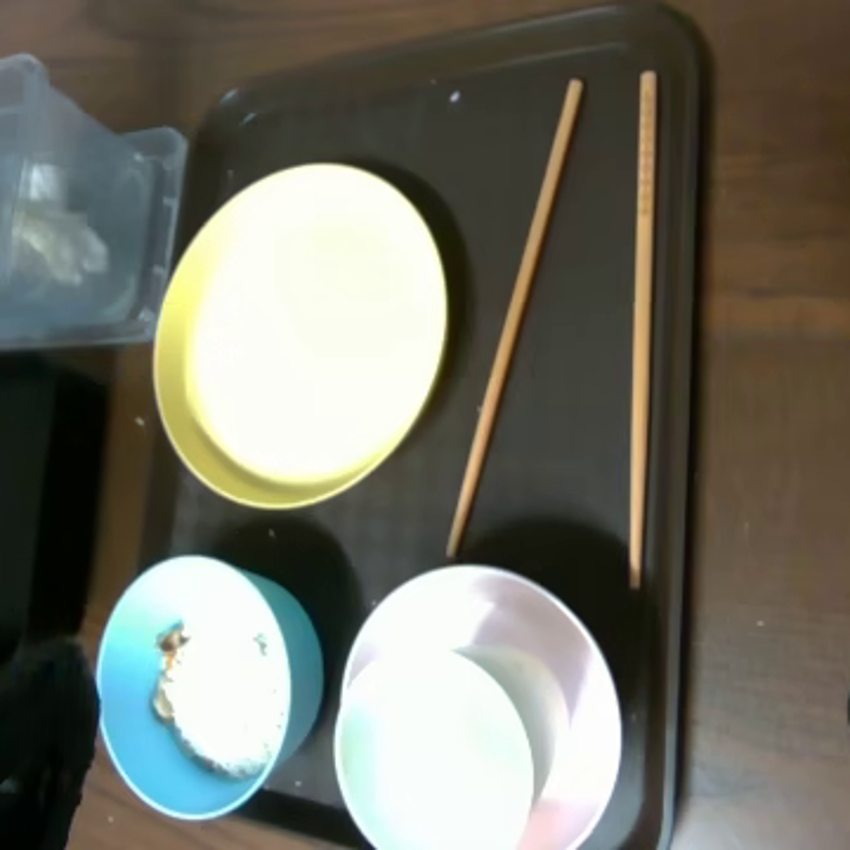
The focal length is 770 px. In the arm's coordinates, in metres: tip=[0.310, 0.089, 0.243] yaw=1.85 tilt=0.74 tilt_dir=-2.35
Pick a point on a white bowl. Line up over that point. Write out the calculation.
White bowl: at (430, 740)
Where the gripper would land: (704, 614)
Offset right in the image ≈ -0.086 m
Offset up in the image ≈ -0.042 m
Image right, in the arm's axes = (cos(yaw), sin(yaw)) = (cos(1.85), sin(1.85)) = (-0.276, 0.961)
Image up, in the arm's axes = (-sin(yaw), cos(yaw)) = (-0.961, -0.276)
Move = offset right · image right + offset up · image up = -0.086 · (-0.276, 0.961) + (-0.042) · (-0.961, -0.276) = (0.064, -0.071) m
Goal = tip + move = (0.310, 0.089) + (0.064, -0.071) = (0.374, 0.018) m
Distance to move = √(0.064² + (-0.071)²) = 0.096 m
Lined up already (within 0.02 m)? 0.096 ≥ 0.02, so no
